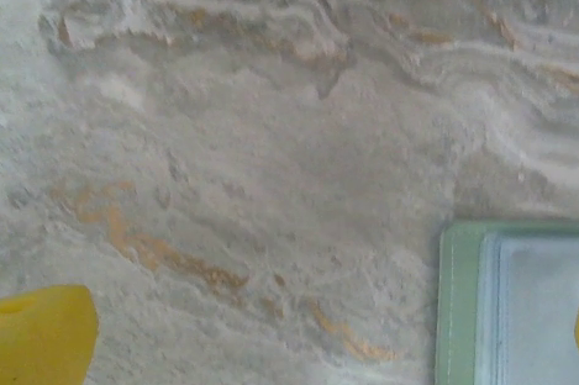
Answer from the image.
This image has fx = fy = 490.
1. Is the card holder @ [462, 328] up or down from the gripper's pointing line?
down
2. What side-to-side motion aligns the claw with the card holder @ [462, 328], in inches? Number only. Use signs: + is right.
1.7
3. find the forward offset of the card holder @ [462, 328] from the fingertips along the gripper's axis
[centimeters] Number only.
4.8
